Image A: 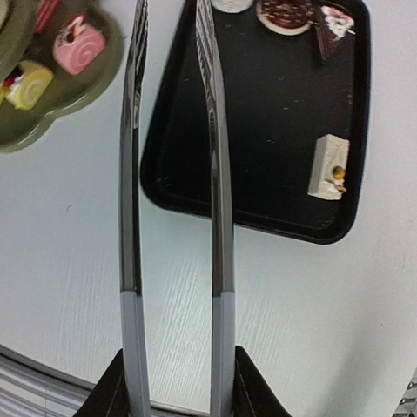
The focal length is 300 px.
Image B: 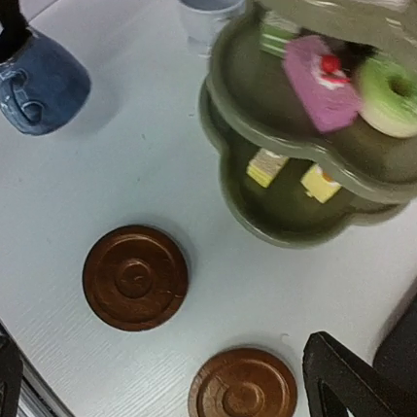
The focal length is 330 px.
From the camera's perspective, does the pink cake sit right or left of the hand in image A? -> left
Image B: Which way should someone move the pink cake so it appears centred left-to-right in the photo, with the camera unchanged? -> left
